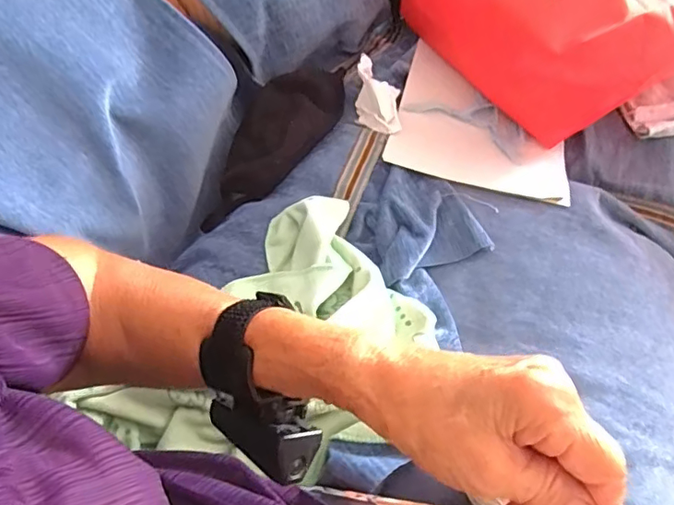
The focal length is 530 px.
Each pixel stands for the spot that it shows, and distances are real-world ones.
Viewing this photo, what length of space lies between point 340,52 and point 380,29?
81mm

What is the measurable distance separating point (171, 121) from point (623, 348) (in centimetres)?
47.6

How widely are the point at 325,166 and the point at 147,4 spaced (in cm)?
24.0

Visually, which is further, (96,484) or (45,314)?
(45,314)

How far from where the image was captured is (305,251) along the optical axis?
47.4 cm

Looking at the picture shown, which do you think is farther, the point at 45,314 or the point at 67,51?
the point at 67,51

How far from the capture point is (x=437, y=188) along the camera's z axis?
52.9cm

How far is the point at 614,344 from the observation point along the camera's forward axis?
0.46 metres

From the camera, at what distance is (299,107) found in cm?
56.6

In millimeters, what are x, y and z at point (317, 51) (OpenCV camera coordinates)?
(-24, -252, 670)

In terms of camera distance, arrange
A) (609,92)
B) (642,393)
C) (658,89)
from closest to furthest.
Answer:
1. (642,393)
2. (609,92)
3. (658,89)

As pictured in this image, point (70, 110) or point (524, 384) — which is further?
point (70, 110)

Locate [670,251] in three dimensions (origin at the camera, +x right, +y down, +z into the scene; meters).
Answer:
(0.348, -0.002, 0.542)

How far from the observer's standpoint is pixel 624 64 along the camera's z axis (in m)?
0.50

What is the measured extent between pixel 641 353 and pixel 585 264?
3.61 inches

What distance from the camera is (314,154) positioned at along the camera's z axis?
1.802 feet

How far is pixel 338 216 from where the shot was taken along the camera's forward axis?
497 millimetres

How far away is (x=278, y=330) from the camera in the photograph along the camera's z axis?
0.27m

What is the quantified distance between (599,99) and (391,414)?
1.467 feet

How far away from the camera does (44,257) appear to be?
0.30 m

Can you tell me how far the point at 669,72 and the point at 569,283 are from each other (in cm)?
25.5

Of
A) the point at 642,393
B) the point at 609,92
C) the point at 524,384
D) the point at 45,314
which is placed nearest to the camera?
the point at 524,384

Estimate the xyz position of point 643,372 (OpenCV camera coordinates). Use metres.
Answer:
(0.269, 0.106, 0.458)
